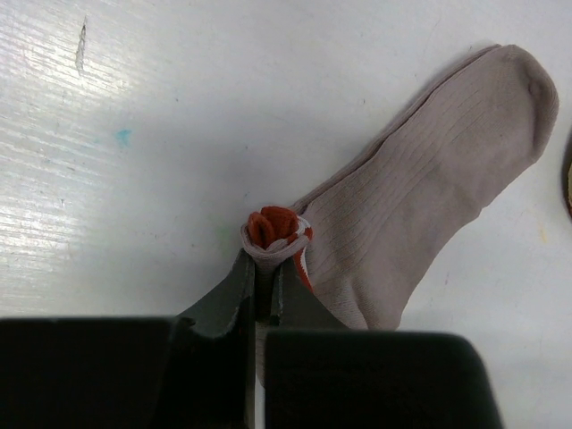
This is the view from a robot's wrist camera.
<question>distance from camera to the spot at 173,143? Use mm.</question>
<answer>Around 140 mm.</answer>
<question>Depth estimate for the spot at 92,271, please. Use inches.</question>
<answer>Around 5.6 in.</answer>
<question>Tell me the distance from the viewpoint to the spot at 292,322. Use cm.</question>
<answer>Around 7.7 cm.</answer>
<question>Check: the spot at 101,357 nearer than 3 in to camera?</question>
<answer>Yes.</answer>
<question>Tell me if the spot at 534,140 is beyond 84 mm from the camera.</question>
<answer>Yes.</answer>
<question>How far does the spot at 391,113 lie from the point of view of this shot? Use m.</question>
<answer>Around 0.173 m.</answer>
